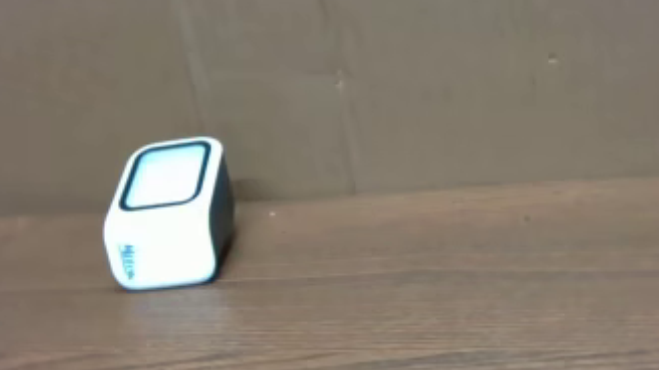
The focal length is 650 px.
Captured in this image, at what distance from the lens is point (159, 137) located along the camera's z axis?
70.0cm

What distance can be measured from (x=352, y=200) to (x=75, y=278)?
0.875 ft

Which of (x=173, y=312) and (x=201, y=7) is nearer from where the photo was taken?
(x=173, y=312)

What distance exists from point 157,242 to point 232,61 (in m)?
0.20

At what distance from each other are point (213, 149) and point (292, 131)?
0.10 m

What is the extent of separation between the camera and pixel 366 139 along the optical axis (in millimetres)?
640

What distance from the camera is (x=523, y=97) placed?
584 millimetres

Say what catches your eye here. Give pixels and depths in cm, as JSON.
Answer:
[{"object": "brown cardboard wall", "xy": [575, 23], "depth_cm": 54.7}]

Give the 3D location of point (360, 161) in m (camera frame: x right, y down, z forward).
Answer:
(0.032, -0.022, 0.651)

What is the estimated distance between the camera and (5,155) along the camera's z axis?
76.4cm

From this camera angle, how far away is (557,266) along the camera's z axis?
470 mm

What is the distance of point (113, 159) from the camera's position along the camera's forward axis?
72.7 cm

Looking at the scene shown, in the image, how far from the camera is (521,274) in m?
0.47

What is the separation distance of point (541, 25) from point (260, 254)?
31.3 cm

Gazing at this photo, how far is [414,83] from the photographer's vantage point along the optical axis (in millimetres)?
605

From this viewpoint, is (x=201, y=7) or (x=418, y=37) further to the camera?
(x=201, y=7)

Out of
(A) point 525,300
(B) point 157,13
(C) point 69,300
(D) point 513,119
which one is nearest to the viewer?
(A) point 525,300

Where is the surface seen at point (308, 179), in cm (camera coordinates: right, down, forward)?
(-2.0, -0.5, 67.5)
